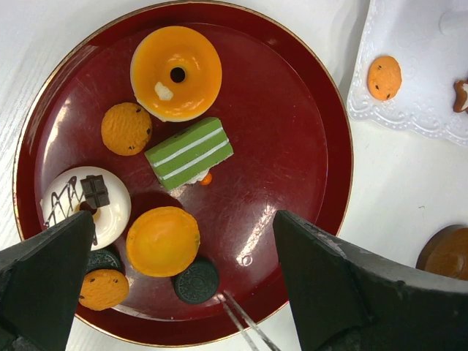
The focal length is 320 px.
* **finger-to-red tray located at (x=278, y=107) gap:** 19.1 centimetres.
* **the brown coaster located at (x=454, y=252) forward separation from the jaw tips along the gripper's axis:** 9.7 centimetres.
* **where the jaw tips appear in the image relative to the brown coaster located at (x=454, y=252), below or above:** Above.
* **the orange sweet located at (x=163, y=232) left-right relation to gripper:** Left.
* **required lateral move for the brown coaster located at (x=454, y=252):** Right.
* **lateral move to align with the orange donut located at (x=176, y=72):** 0.5 centimetres left.
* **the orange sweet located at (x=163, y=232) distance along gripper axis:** 5.0 centimetres.
